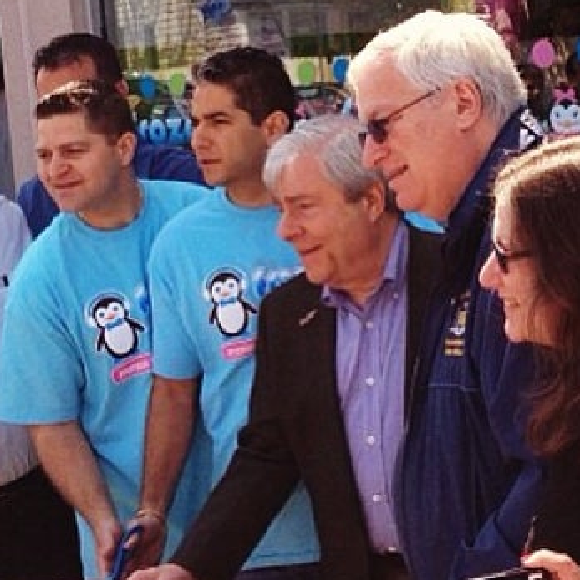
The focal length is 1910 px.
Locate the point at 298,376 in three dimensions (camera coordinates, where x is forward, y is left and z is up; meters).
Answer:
(2.63, -0.01, -0.12)

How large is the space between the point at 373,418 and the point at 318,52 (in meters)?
0.52

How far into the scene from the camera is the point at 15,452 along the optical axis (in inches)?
120

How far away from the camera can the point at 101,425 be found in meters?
2.91

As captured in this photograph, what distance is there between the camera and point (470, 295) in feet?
8.06

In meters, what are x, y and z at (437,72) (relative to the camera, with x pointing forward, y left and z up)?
(2.44, -0.19, 0.28)

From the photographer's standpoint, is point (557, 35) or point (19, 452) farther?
point (19, 452)

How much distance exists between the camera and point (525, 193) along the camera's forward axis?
2327 mm

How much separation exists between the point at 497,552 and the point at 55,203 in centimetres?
91

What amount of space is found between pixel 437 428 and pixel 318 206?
13.5 inches

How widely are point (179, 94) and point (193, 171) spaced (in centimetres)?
13

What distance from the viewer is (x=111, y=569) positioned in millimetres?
2930

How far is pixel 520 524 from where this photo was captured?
2.43 m

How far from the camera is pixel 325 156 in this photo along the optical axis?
8.42 ft

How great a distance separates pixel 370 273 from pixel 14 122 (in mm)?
747

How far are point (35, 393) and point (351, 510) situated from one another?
604 millimetres

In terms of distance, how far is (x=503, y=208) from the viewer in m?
2.34

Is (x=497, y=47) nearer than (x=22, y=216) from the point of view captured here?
Yes

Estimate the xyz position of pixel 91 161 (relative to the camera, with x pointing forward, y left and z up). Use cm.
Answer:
(290, 30, 20)

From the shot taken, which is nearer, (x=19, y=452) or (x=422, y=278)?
(x=422, y=278)

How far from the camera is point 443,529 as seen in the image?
99.1 inches
